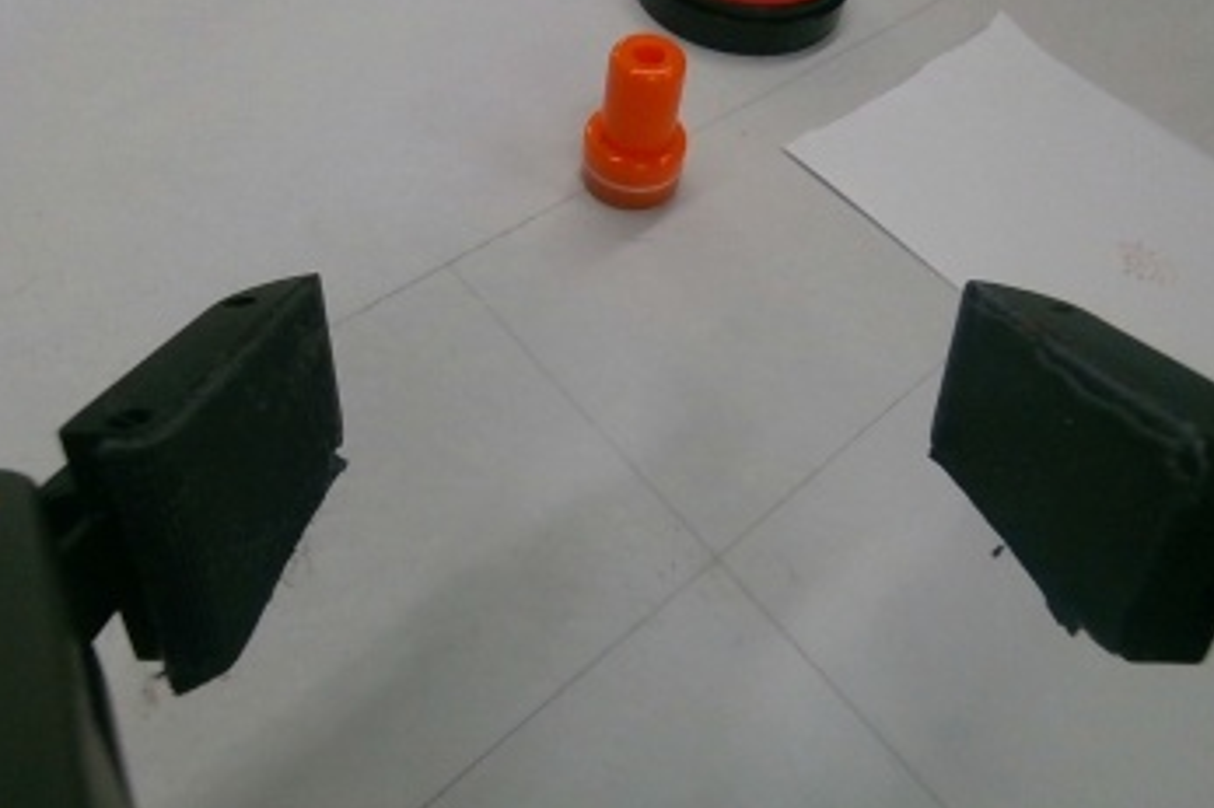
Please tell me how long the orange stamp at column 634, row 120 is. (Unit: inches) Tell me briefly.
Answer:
That's around 1.6 inches.
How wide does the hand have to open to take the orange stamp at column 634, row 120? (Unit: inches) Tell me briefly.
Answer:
Looks like 0.9 inches.
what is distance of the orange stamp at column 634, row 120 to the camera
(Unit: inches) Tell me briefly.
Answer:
Depth: 7.0 inches.
